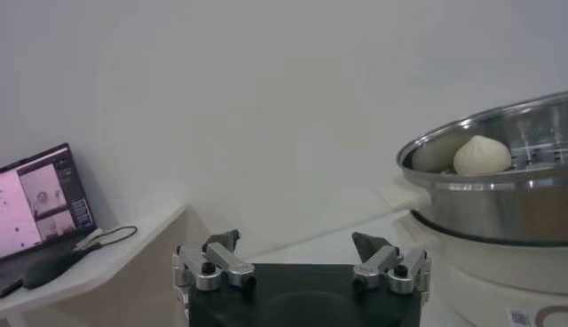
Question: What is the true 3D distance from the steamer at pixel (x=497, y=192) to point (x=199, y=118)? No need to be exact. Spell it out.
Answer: Sixty-four centimetres.

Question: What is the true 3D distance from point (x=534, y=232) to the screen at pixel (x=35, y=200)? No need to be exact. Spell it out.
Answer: One hundred three centimetres.

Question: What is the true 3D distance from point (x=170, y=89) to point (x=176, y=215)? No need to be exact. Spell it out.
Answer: Thirty-one centimetres.

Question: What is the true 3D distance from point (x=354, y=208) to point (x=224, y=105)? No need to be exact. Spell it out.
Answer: Forty-two centimetres.

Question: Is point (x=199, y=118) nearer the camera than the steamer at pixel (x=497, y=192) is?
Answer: No.

